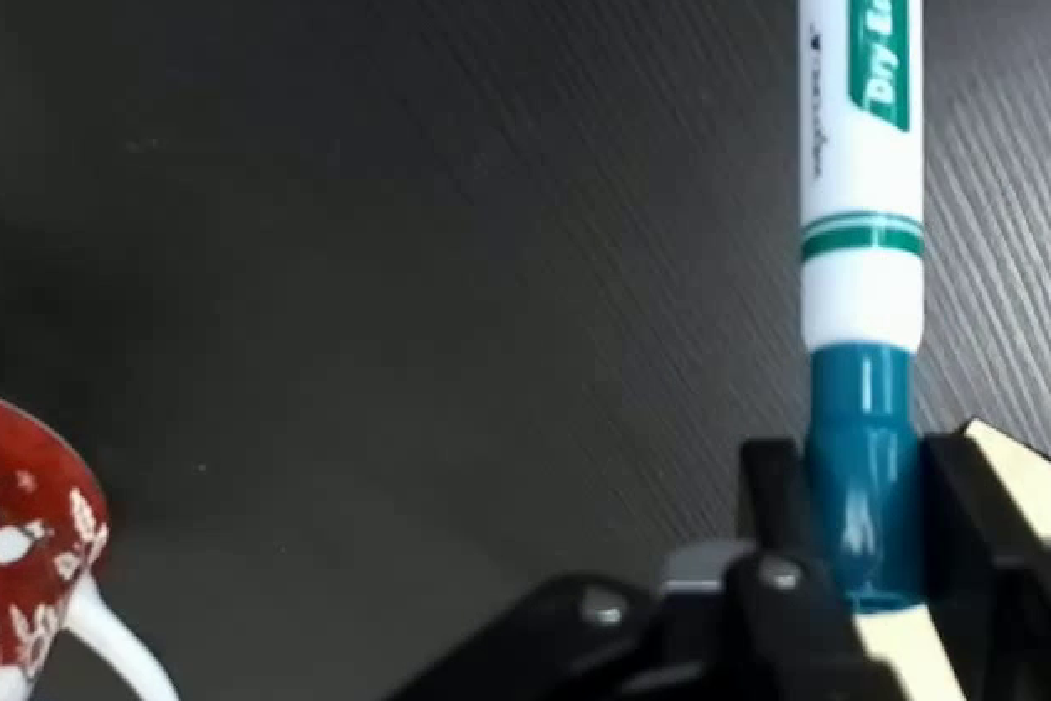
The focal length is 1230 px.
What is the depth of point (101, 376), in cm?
35.0
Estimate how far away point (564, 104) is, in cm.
31.5
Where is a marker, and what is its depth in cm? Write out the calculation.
Pixel: (857, 151)
Edges: (800, 194), (921, 193)
Size in the image = sqrt((921 - 800)^2 + (194 - 193)^2) = 121 px
True size: about 1.6 cm
Distance = focal length * true size / size in the image = 1230 * 1.6 / 121 = 16.3 cm
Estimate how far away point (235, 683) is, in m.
0.41
